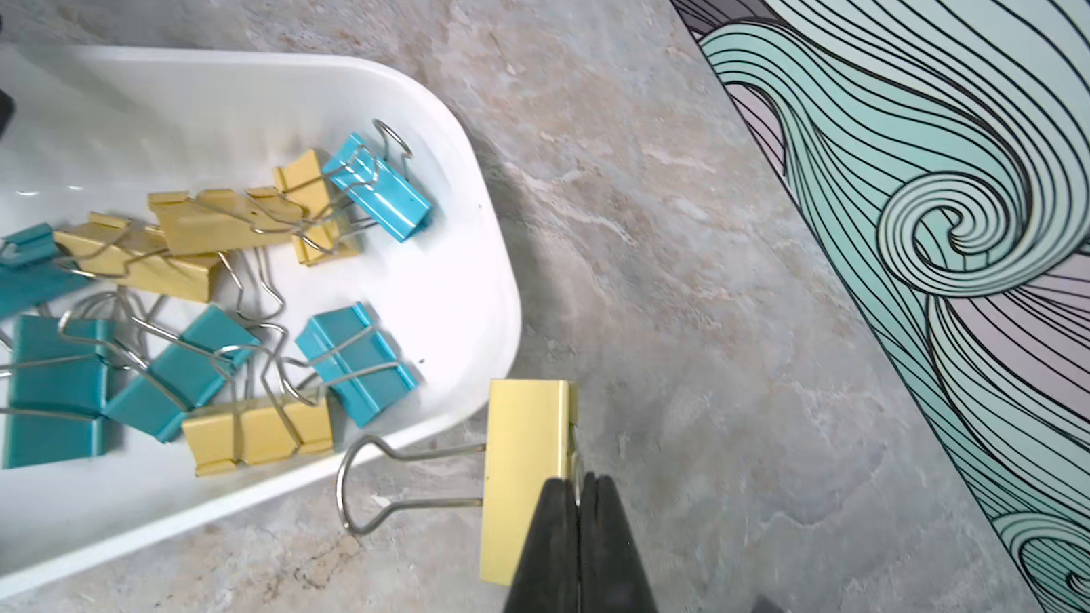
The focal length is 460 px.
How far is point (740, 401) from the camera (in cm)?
34.8
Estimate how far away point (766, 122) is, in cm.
45.4
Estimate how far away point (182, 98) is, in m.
0.189
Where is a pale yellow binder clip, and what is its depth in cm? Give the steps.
Pixel: (120, 251)
Opposite edges: (129, 286), (143, 225)
Apparent size = sqrt((143 - 129)**2 + (286 - 225)**2) = 63 px
Real size ~ 2.6 cm
Depth = focal length * real size / apparent size = 460 * 2.6 / 63 = 19.0 cm
